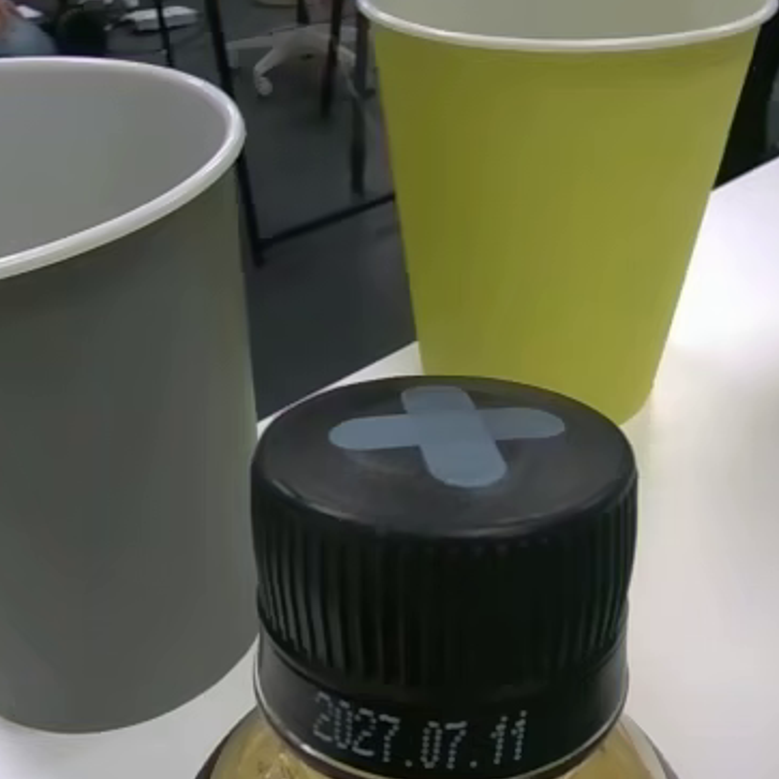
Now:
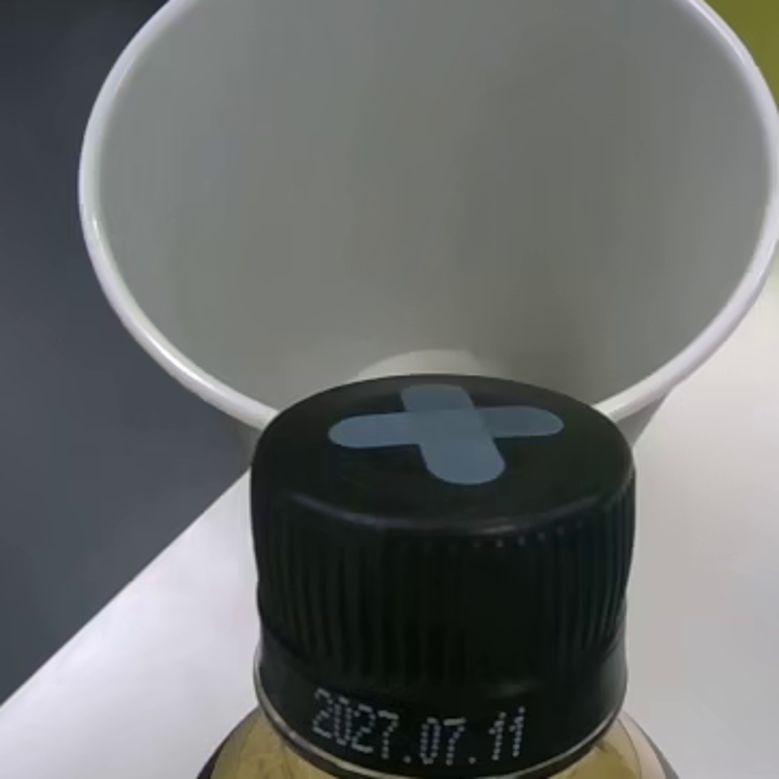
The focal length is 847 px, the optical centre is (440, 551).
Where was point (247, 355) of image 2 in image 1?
out of view
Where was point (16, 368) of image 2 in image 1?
out of view
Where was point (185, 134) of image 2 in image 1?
out of view
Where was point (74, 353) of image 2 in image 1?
out of view
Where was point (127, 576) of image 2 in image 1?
out of view
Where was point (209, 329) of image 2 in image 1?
out of view
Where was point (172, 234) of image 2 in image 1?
out of view
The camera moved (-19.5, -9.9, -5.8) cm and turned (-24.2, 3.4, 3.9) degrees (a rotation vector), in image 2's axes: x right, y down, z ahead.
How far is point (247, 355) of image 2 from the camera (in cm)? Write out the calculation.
In image 1: out of view, so can't triangulate
Estimated depth ≈ 37.5 cm
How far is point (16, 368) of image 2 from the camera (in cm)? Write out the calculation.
In image 1: out of view, so can't triangulate
Estimated depth ≈ 51.2 cm
